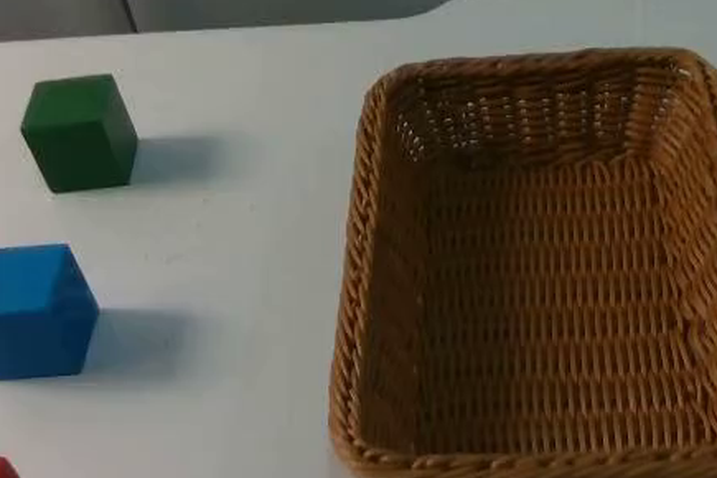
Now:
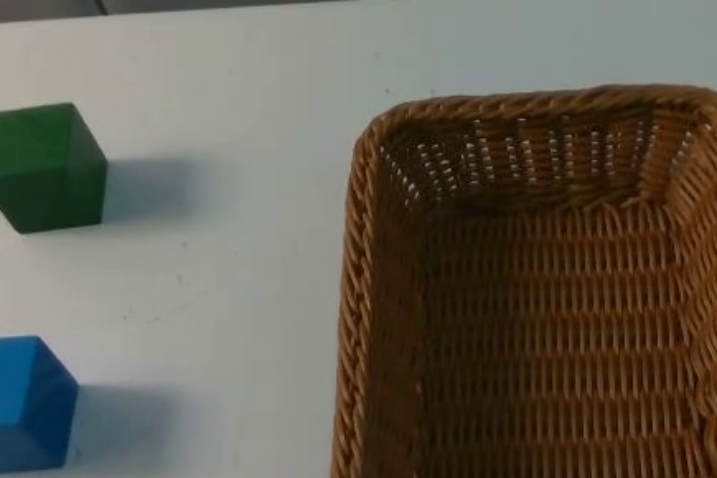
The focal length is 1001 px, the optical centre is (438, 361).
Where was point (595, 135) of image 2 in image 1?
[584, 95]
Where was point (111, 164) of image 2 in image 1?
[141, 141]
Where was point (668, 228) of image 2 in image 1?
[652, 177]
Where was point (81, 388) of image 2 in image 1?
[101, 311]
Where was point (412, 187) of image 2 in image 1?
[417, 140]
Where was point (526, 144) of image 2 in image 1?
[522, 103]
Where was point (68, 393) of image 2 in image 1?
[90, 309]
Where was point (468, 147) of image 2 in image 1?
[469, 106]
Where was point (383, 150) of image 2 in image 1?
[391, 102]
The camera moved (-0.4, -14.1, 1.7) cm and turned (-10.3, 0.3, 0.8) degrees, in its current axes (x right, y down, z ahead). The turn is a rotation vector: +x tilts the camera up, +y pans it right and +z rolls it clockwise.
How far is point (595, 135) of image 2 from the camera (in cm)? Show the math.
In image 1: (584, 95)
Lens distortion: small
Corrected for the turn = (584, 95) rotated by (10.3, -0.3, -0.8) degrees = (583, -112)
Parallax in y = -112 − 135 = -247 px
Pixels from centre = -112 − 361 = -473 px
Depth = (focal length × move down − pixels from centre × move ahead) ÷ parallax = (1001 × (-14.1) − (-473) × 1.7) ÷ (-247) = (-14114.1 − (-804.1)) ÷ (-247) = -13310 ÷ (-247) = 53.9 cm
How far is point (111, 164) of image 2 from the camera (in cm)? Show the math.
In image 1: (141, 141)
Lens distortion: small
Corrected for the turn = (141, 141) rotated by (10.3, -0.3, -0.8) degrees = (113, -54)
Parallax in y = -54 − 164 = -218 px
Pixels from centre = -54 − 361 = -415 px
Depth = (focal length × move down − pixels from centre × move ahead) ÷ parallax = (1001 × (-14.1) − (-415) × 1.7) ÷ (-218) = (-14114.1 − (-705.5)) ÷ (-218) = -13408.6 ÷ (-218) = 61.5 cm
